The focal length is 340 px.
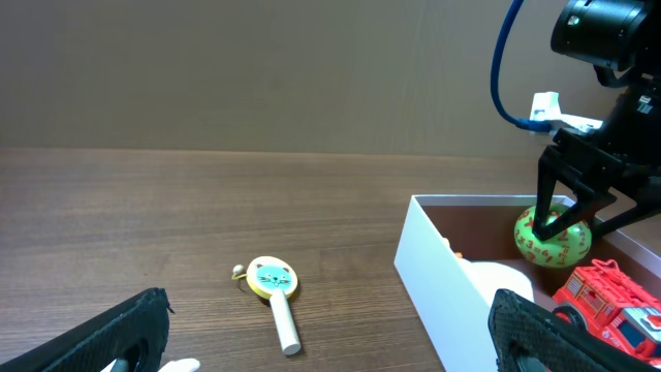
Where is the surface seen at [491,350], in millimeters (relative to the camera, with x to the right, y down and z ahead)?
(107, 110, 223)

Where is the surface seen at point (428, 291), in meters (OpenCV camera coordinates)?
(0.086, 0.094, 0.300)

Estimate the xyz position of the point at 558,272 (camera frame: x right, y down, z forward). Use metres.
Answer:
(0.259, 0.098, 0.380)

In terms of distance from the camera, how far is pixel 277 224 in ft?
1.39

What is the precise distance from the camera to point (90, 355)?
66mm

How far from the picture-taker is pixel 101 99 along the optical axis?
523mm

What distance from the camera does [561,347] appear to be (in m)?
0.07

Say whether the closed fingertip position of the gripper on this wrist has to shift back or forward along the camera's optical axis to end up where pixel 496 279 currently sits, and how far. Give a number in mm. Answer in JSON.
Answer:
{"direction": "forward", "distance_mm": 177}

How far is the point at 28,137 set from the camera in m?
0.53

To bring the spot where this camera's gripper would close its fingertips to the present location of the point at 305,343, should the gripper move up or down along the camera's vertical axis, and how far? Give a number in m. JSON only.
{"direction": "down", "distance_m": 0.098}

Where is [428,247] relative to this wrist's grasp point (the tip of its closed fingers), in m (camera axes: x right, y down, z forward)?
(0.086, 0.020, 0.202)

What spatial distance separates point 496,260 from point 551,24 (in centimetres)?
46.5

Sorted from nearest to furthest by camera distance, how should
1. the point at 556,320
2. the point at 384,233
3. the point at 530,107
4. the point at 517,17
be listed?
the point at 556,320 < the point at 384,233 < the point at 517,17 < the point at 530,107

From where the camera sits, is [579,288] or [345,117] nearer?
[579,288]

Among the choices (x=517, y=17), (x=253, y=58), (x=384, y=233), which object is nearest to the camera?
(x=384, y=233)

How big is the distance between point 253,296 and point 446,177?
1.384 feet

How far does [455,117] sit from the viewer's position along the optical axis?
0.66 metres

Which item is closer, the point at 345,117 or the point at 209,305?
the point at 209,305

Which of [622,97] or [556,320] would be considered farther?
[622,97]

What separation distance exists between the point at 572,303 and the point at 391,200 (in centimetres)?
25.8

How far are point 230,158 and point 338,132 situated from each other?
19.9cm

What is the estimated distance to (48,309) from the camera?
0.925 feet

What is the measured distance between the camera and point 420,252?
310mm

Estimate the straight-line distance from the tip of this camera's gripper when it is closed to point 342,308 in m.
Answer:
0.24

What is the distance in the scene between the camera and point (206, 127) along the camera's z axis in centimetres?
57.7

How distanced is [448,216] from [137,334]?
1.111 feet

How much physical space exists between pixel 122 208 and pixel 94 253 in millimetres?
88
